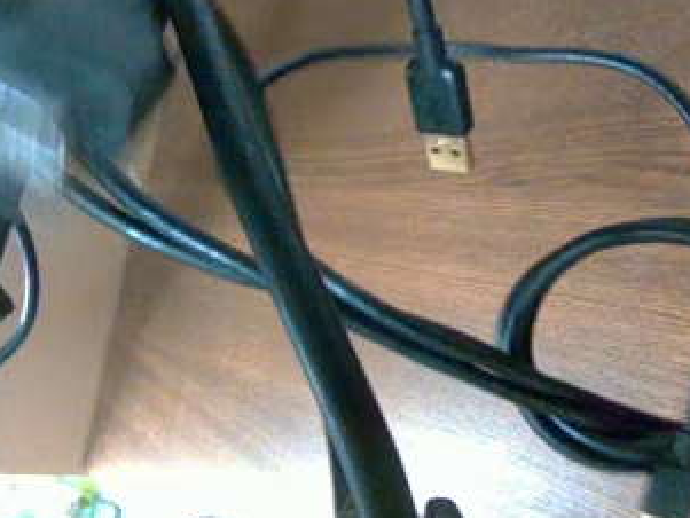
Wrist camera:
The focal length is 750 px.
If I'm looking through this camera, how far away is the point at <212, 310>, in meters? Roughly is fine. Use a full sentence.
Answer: In camera coordinates, the point at <212, 310> has a depth of 0.77 meters.
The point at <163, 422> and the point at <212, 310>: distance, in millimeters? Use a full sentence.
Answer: In the real scene, the point at <163, 422> and the point at <212, 310> are separated by 141 millimeters, point to point.
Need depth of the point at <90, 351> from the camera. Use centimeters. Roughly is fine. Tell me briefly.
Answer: The point at <90, 351> sits 99 centimeters from the camera.
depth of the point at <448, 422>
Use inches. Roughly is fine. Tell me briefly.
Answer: The point at <448, 422> is at a depth of 18 inches.
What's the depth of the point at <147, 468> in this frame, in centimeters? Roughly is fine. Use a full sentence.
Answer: Seen from the camera, the point at <147, 468> lies at a depth of 82 centimeters.
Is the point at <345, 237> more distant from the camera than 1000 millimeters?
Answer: no
